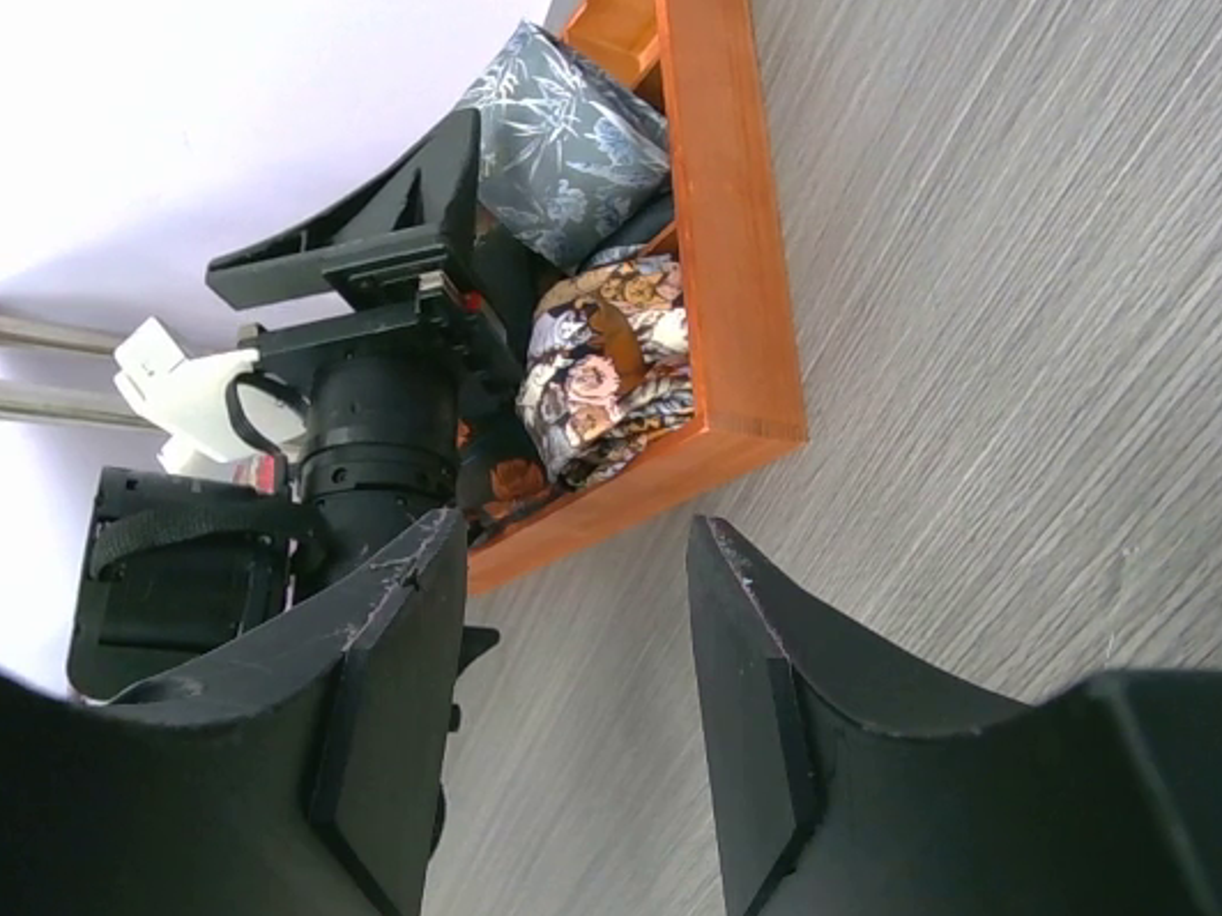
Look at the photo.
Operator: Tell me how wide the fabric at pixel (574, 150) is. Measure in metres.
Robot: 0.090
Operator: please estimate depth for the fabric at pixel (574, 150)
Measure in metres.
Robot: 0.363
